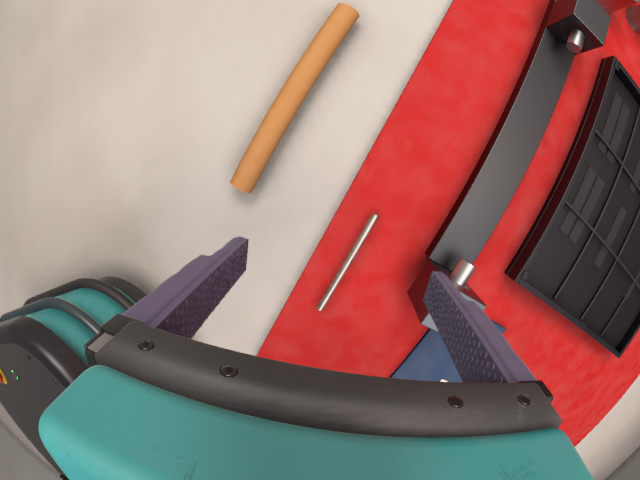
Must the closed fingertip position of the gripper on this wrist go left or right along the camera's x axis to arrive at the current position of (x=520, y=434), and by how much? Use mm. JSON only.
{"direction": "right", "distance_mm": 37}

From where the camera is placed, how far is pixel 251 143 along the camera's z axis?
38.9cm

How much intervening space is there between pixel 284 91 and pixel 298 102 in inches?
0.95

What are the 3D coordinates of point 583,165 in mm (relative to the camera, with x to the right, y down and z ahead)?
(442, -125, 361)

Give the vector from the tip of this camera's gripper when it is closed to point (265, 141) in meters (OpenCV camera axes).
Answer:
(-0.085, -0.152, 0.175)

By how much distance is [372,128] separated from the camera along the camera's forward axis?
15.79 inches

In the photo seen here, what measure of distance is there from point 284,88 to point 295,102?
0.025 metres

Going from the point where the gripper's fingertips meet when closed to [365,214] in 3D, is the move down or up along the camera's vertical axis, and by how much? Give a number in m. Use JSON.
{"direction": "up", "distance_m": 0.058}

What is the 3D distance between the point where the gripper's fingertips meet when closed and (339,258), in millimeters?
240

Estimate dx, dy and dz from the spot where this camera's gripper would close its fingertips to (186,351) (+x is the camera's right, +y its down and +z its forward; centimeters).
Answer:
(-4.8, 0.8, -13.7)

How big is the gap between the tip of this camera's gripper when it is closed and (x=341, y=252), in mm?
238

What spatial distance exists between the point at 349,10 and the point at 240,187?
28.9 centimetres

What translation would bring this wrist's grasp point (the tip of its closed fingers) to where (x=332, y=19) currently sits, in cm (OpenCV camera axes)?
(0.4, -31.6, 12.3)

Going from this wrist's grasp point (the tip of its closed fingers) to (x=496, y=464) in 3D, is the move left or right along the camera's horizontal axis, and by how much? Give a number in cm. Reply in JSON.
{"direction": "right", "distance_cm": 2.5}

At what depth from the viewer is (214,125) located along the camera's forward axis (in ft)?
1.355

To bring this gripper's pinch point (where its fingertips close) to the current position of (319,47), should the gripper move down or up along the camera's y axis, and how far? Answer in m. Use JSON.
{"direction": "up", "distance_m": 0.274}

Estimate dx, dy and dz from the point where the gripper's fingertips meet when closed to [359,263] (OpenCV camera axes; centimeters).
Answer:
(4.6, 1.3, 24.0)

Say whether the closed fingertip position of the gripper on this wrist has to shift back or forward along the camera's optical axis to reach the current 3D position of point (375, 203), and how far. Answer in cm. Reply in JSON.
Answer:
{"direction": "forward", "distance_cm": 21.4}

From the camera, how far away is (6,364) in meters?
0.260

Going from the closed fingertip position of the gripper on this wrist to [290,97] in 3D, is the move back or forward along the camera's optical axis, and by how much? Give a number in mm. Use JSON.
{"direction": "forward", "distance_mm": 157}
